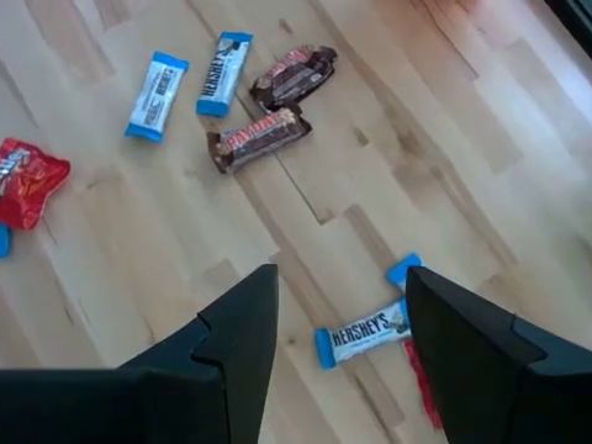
Please report the distance between the lens and the red pack at (19, 179).
[A] 0.185 metres [B] 0.352 metres [C] 0.668 metres
B

Please verify whether the lens is less than 0.025 metres from the spot at (545, 352).
[A] No [B] Yes
A

I'd like the distance from the camera to the blue-and-white bar at (364, 333).
[A] 0.343 metres [B] 0.658 metres
A

closer to camera: the spot at (322, 320) or the spot at (294, 33)?
[A] the spot at (322, 320) [B] the spot at (294, 33)
A

Checking: how far is the spot at (273, 234) from the red pack at (19, 179)?
[A] 0.343 metres [B] 0.222 metres
B

Estimate the true distance between the blue-and-white bar at (364, 333) and the spot at (561, 82).
[A] 0.347 metres [B] 0.161 metres
A

